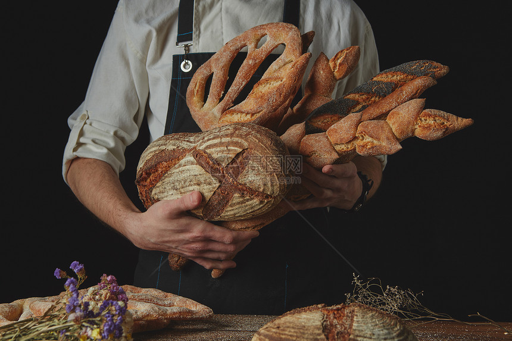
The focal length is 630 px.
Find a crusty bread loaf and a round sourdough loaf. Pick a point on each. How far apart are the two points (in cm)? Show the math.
Crusty bread loaf: pixel (378, 133), depth: about 95.8 cm
Round sourdough loaf: pixel (218, 171), depth: about 100.5 cm
Gap across the image: about 25.3 cm
Depth gap = 100.5 - 95.8 = 4.7 cm
Distance = sqrt(gap across the image^2 + depth gap^2) = sqrt(25.3^2 + 4.7^2) = 25.7 cm
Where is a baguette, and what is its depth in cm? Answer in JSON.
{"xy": [371, 92], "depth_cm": 106.8}
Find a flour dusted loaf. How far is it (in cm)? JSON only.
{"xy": [336, 324], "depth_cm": 83.3}
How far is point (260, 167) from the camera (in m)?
0.981
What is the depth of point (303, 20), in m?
1.399
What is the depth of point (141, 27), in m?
1.367
